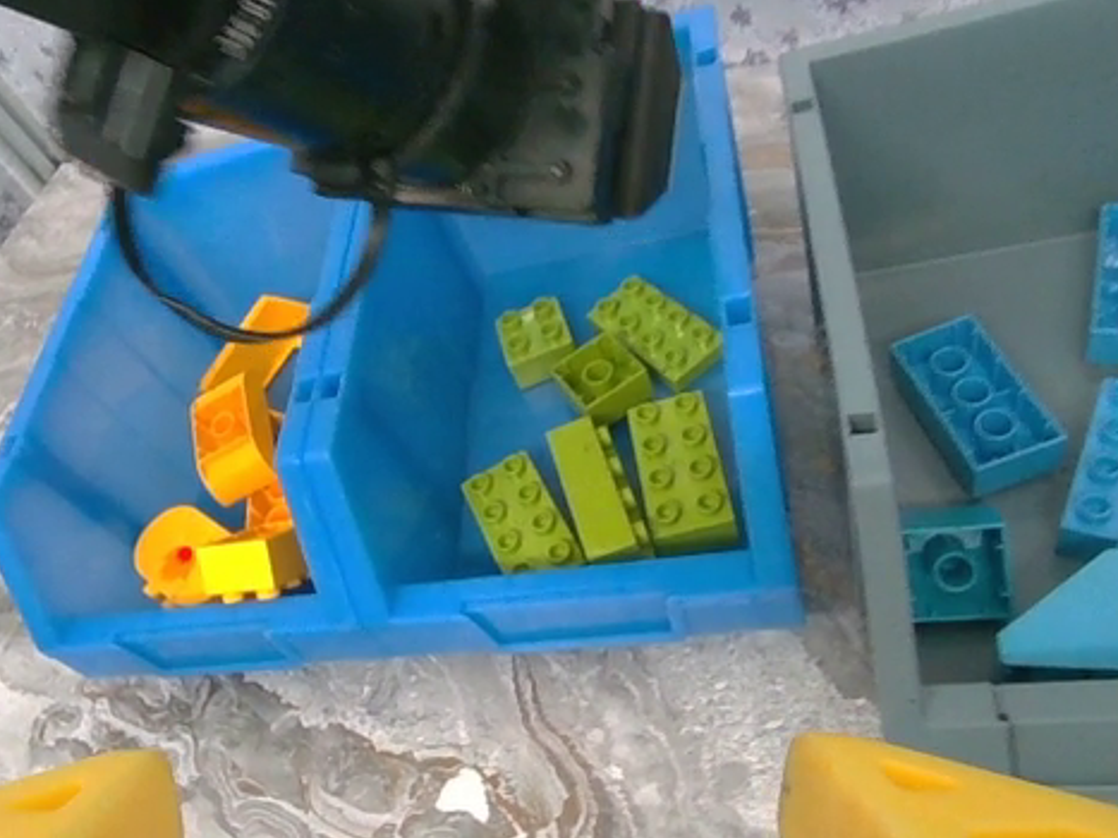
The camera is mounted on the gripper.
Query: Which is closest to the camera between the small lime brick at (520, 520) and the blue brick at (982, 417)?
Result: the blue brick
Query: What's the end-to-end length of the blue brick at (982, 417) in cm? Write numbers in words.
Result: seven centimetres
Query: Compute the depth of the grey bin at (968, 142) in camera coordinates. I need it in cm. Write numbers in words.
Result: thirty-six centimetres
